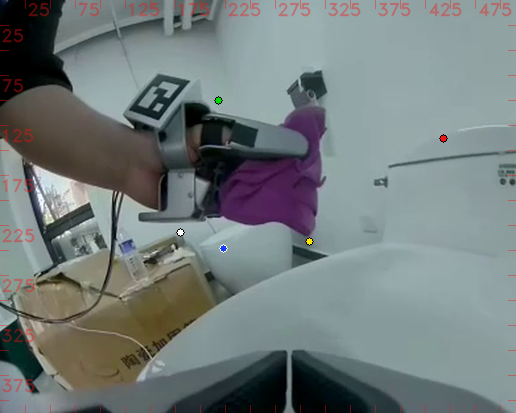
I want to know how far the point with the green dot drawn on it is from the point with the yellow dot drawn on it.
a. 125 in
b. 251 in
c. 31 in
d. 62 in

d.

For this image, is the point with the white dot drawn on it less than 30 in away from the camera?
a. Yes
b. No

b.

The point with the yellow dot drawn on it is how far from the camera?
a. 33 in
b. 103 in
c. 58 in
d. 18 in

c.

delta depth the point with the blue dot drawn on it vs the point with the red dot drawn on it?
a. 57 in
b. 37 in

b.

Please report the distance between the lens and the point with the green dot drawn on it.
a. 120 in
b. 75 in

b.

